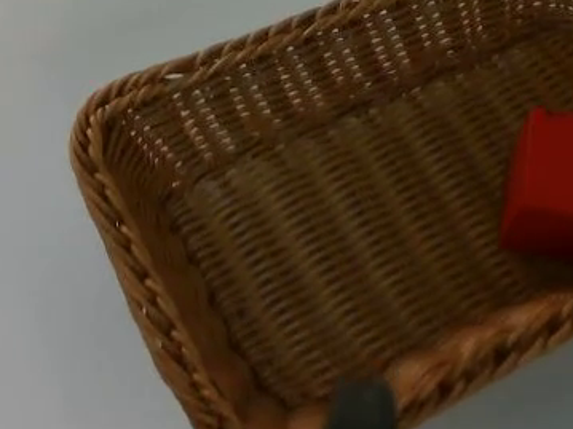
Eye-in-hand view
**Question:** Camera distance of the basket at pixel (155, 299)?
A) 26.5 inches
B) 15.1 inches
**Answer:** B

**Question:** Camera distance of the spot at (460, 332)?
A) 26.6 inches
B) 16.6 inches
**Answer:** B

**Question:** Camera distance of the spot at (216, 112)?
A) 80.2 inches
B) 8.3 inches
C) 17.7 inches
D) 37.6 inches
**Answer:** C

